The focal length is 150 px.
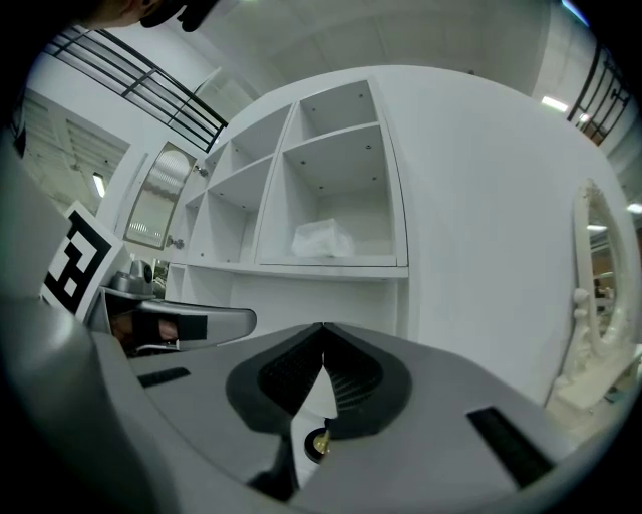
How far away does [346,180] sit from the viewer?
463mm

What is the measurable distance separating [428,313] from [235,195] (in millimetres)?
827

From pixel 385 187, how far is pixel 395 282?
313mm

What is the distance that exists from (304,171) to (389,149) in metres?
0.27

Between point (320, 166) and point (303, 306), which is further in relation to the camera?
point (303, 306)

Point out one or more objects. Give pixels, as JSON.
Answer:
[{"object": "small brass-coloured disc", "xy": [319, 443]}]

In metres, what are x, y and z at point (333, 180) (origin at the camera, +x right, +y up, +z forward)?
(0.035, 0.242, 0.468)

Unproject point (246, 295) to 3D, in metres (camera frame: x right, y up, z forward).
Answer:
(-0.336, -0.183, 0.613)

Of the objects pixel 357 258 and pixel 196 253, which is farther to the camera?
pixel 196 253

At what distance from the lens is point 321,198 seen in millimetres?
566

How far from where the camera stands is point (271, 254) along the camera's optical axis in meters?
0.34

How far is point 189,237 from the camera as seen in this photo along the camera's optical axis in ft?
2.21

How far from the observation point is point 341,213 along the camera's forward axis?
0.52 meters

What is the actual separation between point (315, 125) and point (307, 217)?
0.43 meters

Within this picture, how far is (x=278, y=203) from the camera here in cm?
35.8

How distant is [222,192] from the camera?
55.7 centimetres

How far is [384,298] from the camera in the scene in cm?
41.9

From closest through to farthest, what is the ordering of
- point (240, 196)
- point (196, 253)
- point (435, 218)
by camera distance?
1. point (435, 218)
2. point (196, 253)
3. point (240, 196)
